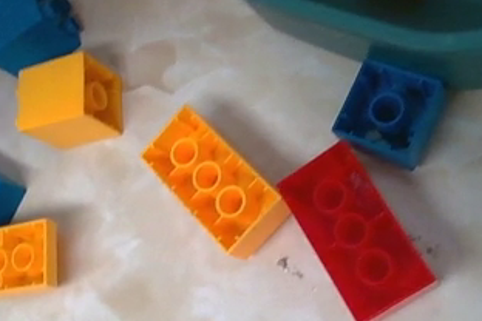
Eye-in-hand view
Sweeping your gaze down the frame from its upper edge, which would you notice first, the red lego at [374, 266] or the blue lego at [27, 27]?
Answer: The blue lego.
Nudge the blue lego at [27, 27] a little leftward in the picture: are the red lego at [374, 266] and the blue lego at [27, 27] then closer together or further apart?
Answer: Further apart.
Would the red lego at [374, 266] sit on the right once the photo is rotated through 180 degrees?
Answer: No.
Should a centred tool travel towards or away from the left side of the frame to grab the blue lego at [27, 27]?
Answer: Towards.
